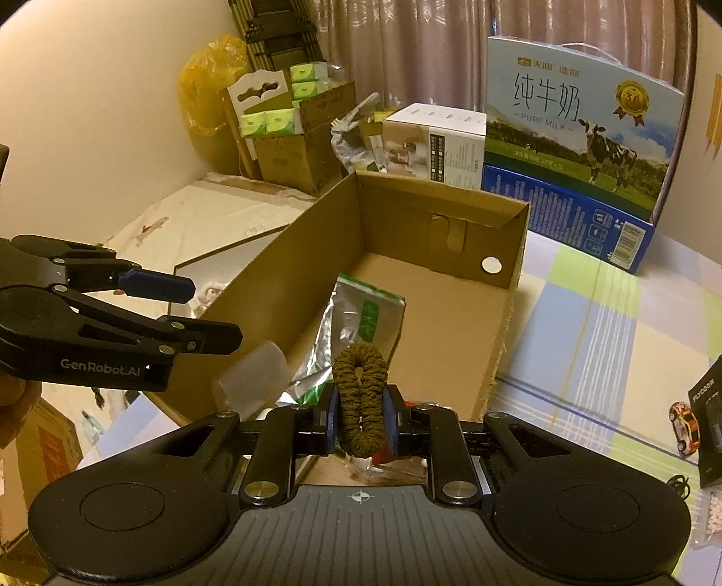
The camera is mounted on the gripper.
Find an open cardboard box. Give the pixel, then the depth in centimetres. Write 'not visible' for anything that's not in the picture.
(x=311, y=252), 35.9 cm
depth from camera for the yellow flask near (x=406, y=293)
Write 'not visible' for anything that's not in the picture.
not visible
